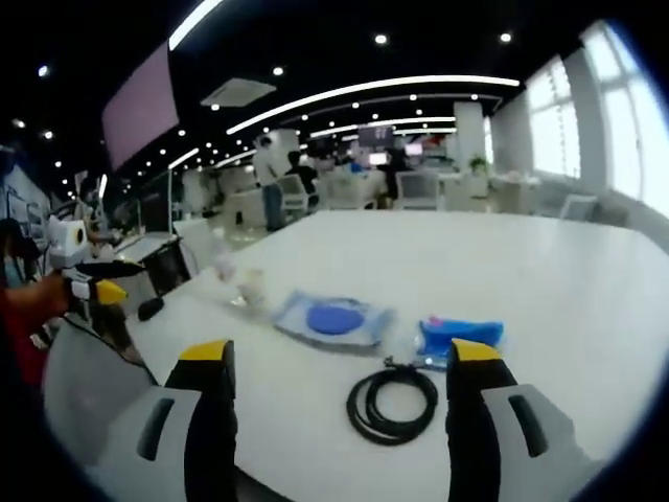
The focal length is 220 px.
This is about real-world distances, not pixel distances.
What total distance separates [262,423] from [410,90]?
564.3 centimetres

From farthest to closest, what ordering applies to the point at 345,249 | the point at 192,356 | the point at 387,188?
the point at 387,188, the point at 345,249, the point at 192,356

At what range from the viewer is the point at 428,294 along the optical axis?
0.424 m

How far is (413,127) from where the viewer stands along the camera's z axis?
5.005m

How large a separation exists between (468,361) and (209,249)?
2.337 m

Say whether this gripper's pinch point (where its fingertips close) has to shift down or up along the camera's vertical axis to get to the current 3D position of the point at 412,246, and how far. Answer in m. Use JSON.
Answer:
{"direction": "up", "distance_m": 0.058}

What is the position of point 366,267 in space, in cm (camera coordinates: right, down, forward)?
(7.1, 5.2, 58.0)

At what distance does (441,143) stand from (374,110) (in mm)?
1972

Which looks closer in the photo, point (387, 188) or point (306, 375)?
point (306, 375)

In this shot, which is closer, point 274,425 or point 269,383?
point 274,425

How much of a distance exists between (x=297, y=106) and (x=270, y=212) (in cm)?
291.2

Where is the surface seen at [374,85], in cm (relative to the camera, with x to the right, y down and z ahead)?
(67.2, -306.3, 334.9)

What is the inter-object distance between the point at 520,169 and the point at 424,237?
465.4cm

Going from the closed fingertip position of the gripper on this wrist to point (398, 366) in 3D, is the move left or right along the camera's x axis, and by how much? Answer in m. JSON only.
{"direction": "right", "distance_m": 0.069}

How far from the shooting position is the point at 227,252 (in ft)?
1.454

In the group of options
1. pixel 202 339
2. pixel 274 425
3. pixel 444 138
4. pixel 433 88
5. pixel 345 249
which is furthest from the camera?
pixel 444 138

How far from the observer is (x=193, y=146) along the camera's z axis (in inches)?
169.46

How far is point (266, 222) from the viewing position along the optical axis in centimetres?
392.0

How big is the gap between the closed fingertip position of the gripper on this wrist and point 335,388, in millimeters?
183

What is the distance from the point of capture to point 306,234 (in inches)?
36.70

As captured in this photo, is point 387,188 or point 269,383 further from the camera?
point 387,188

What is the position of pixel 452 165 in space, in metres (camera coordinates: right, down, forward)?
(2.932, -2.117, 4.968)

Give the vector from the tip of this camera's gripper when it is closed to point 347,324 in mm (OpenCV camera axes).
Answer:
(3, 76, 234)

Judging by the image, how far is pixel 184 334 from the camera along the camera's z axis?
1.200 feet

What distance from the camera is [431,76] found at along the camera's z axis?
282.4 centimetres

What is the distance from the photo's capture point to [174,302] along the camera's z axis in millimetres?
490

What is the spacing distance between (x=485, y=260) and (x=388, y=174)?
226.1 cm
